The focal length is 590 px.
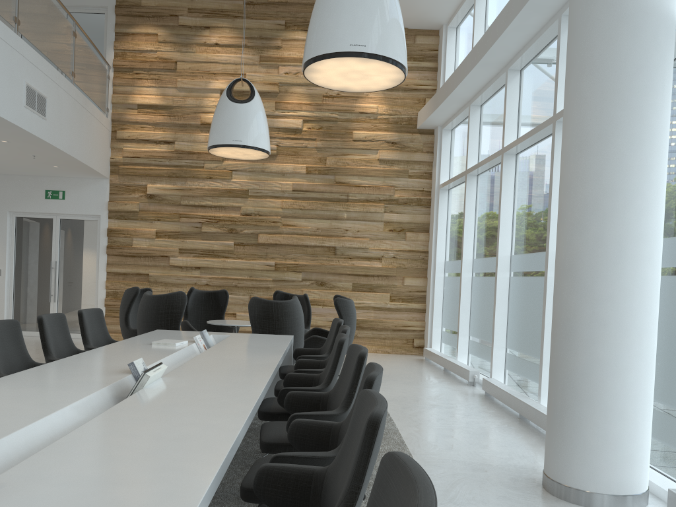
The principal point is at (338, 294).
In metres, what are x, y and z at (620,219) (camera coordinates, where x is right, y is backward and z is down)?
(1.77, -3.67, -0.47)

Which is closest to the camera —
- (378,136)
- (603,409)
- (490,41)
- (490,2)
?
(603,409)

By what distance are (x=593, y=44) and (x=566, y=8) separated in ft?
8.63

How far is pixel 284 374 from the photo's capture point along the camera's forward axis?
578 cm

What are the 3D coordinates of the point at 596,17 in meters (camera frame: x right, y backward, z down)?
(1.65, -3.74, -1.77)

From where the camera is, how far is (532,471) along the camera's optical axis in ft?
14.5

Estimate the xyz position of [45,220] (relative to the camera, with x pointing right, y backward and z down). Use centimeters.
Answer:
(-566, -1135, -143)

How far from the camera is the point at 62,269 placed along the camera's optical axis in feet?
37.3

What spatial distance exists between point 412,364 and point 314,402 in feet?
20.3

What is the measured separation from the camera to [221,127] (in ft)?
25.9

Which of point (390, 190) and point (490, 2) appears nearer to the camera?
point (490, 2)

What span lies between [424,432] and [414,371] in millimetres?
3642

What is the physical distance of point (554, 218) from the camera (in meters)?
6.10

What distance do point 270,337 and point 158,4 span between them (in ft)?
26.8

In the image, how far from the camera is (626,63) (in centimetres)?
365

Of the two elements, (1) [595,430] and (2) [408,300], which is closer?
(1) [595,430]

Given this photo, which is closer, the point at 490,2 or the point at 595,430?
the point at 595,430

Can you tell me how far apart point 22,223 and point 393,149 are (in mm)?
7306

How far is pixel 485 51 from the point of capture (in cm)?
736

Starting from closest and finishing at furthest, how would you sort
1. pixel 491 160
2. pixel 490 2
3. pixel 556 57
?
pixel 556 57, pixel 491 160, pixel 490 2

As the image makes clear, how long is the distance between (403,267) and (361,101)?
10.5 feet

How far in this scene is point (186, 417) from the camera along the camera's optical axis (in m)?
2.61

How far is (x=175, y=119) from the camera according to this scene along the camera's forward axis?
11114mm
